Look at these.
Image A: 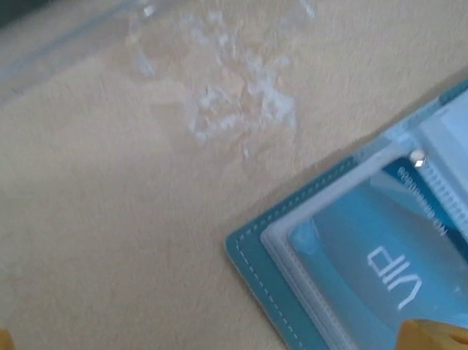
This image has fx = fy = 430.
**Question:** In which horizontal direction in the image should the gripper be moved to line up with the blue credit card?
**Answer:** right

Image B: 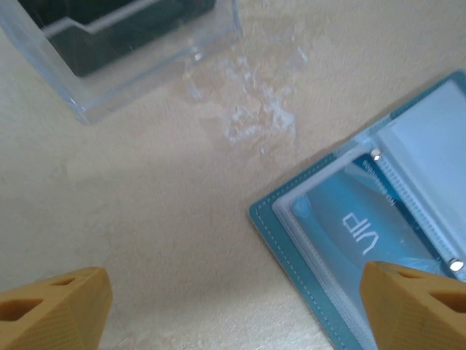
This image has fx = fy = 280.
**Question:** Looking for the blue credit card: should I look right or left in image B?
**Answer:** right

